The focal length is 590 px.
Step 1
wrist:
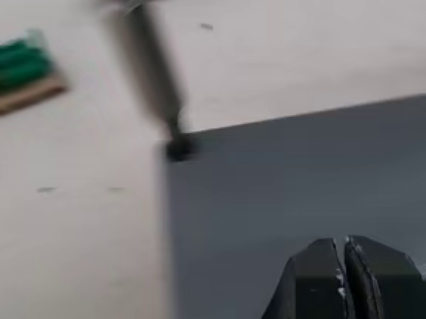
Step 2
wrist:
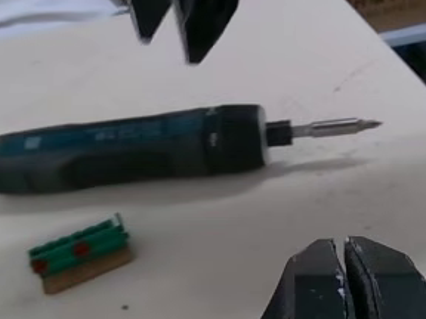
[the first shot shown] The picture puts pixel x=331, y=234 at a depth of 11.6 centimetres.
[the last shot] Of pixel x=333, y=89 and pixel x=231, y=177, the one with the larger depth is pixel x=333, y=89.
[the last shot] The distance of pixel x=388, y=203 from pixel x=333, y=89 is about 13.1 centimetres.
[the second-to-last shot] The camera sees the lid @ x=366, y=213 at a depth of 11.8 centimetres.
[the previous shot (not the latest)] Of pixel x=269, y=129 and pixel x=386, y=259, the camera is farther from pixel x=269, y=129.
